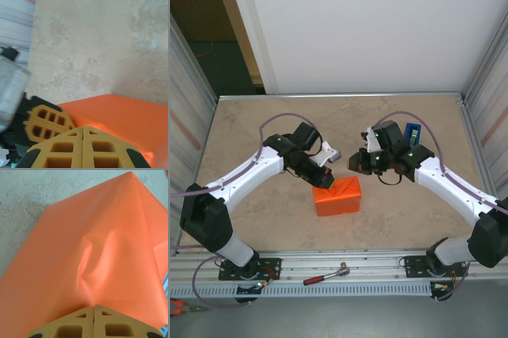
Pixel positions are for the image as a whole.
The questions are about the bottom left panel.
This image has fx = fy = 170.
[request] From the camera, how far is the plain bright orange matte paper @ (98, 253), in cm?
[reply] About 9.1 cm.
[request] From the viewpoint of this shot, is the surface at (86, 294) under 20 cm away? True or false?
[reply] True.
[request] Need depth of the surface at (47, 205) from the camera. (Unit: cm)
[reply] About 22.8 cm.
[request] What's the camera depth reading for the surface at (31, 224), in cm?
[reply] About 22.1 cm.
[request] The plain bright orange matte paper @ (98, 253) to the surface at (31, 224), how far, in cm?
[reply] About 15.5 cm.
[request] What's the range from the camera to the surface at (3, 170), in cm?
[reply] About 20.2 cm.
